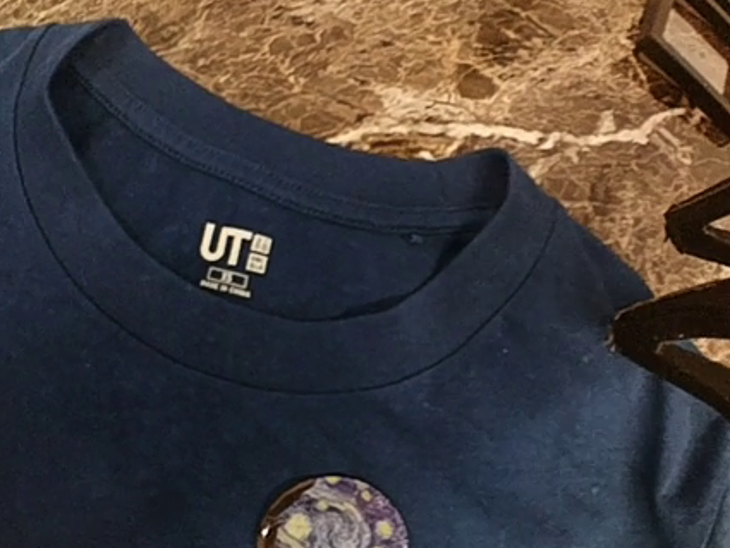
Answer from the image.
Measure the straight-line distance from the spot at pixel [21, 24] to the spot at pixel [127, 292].
A: 512 mm B: 1081 mm C: 115 mm D: 243 mm
C

Measure the straight-line distance from the spot at pixel [466, 528] to the spot at pixel [416, 280].
A: 19 mm B: 39 mm C: 79 mm
C

Measure the straight-line distance from the spot at pixel [310, 545] to the spot at pixel [528, 153].
A: 79 mm B: 153 mm
B

